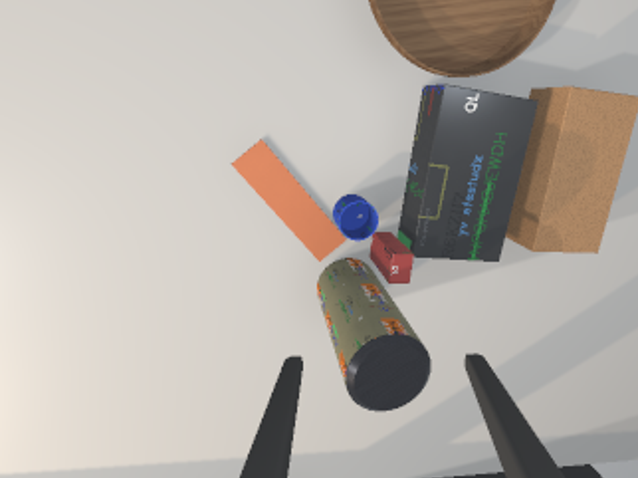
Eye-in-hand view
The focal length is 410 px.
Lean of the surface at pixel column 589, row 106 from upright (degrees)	90
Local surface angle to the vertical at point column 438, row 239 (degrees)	90
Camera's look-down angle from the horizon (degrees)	70
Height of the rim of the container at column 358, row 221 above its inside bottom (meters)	0.025
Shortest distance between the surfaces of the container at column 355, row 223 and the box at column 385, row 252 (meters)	0.010
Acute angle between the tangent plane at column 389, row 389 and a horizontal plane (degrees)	0
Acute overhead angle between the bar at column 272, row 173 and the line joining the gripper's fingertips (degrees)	53
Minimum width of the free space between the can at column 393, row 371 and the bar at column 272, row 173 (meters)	0.007
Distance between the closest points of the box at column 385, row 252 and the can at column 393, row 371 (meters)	0.006
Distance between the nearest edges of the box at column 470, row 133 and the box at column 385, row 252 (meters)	0.006
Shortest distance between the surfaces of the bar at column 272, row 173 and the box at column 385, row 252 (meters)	0.023
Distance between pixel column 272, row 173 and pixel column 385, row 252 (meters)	0.107
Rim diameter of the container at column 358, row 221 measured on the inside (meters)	0.030
